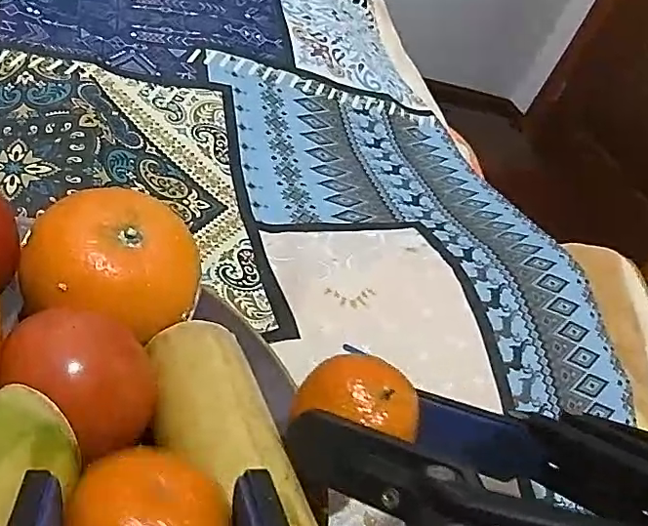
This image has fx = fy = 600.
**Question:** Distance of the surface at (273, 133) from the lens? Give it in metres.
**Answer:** It's roughly 0.355 m from the lens.

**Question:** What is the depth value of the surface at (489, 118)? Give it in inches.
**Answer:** Maybe 86.5 in.

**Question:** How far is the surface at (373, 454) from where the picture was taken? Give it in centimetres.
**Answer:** About 13.9 cm from the camera.

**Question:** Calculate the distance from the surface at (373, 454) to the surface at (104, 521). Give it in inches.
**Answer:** I'd say 2.7 in.

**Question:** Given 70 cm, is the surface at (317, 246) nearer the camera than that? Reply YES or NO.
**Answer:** YES

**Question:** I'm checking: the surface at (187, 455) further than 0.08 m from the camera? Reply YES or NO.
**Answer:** YES

